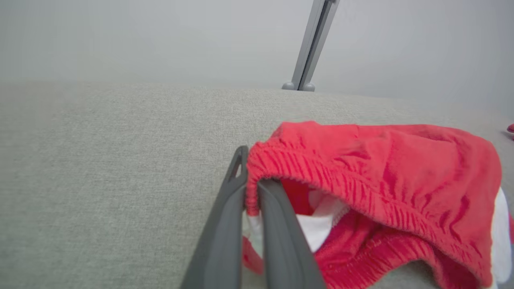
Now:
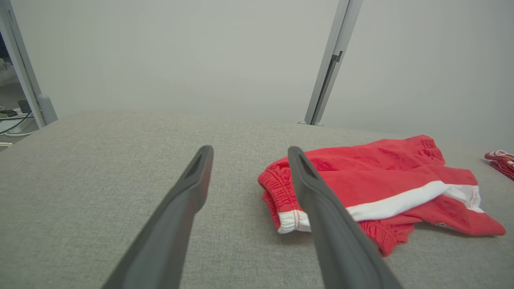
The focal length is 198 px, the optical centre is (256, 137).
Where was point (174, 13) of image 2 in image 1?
out of view
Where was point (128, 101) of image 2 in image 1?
[72, 67]
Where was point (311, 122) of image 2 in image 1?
[300, 84]
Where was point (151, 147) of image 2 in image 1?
[44, 146]
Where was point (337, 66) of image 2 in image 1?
[333, 9]
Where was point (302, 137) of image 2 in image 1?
[279, 112]
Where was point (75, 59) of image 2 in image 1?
out of view
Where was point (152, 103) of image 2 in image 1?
[102, 68]
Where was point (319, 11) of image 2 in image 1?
out of view
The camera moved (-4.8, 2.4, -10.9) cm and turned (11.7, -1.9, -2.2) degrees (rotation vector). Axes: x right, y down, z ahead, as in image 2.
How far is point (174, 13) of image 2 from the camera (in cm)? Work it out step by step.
Match in image 1: out of view, so can't triangulate
Depth ≈ 57.9 cm
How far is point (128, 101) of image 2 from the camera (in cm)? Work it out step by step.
Match in image 1: (72, 67)
Lens distortion: too large to triangulate
Depth ≈ 71.9 cm
